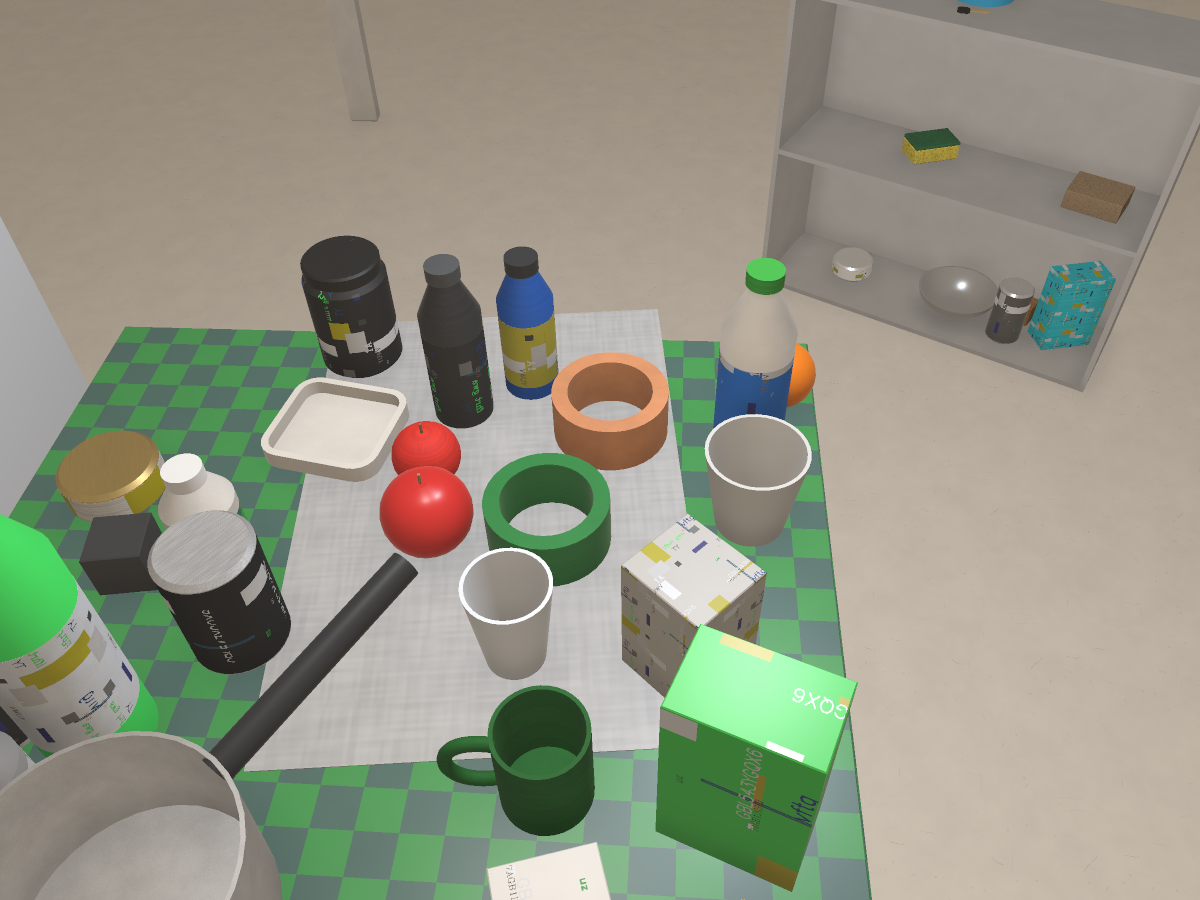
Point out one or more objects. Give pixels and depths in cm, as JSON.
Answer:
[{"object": "can", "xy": [111, 475], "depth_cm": 86.3}, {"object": "cube", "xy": [120, 553], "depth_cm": 79.0}]

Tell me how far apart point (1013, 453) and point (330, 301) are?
1371 millimetres

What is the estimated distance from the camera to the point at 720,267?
2.264m

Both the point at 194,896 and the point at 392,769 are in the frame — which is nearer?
the point at 194,896

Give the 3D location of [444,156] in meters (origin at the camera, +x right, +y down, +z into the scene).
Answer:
(-0.401, -0.758, 2.624)

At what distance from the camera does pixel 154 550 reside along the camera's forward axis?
0.707 metres

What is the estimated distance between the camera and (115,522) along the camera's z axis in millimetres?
812

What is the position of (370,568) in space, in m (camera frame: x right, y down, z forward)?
(-0.188, 0.097, 0.831)

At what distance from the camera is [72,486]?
0.855 metres

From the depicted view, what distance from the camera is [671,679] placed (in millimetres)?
715

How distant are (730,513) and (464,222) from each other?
5.772 ft

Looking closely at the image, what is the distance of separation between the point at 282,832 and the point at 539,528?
30.5 cm

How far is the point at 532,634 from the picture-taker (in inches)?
27.94

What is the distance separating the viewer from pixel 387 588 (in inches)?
26.41

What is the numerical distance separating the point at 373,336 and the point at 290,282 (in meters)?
1.413

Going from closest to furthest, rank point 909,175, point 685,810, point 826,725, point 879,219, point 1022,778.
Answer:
point 826,725 < point 685,810 < point 1022,778 < point 909,175 < point 879,219

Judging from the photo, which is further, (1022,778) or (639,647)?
(1022,778)

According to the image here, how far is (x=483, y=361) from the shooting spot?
90.5 centimetres
